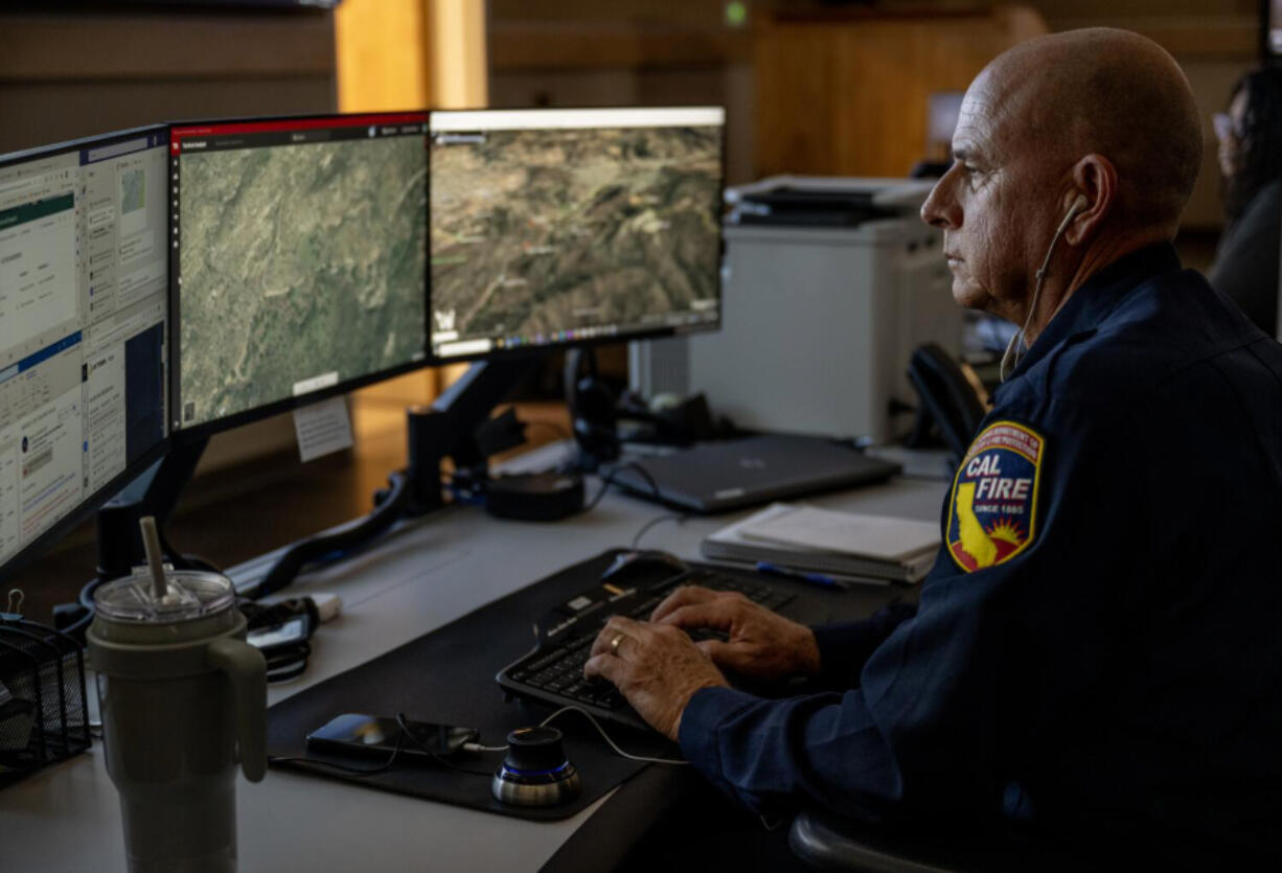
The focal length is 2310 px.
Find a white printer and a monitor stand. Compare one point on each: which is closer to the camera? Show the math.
White printer: pixel (817, 309), depth ~ 366.8 cm
Monitor stand: pixel (389, 508), depth ~ 301.4 cm
Comparison: 301.4 < 366.8
Closer: monitor stand
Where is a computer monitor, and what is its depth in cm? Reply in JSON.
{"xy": [295, 260], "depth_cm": 278.2}
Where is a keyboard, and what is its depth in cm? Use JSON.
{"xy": [585, 627], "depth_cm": 252.7}
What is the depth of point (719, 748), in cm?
223.1
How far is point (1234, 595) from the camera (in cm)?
205.9
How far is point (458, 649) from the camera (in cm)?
255.0
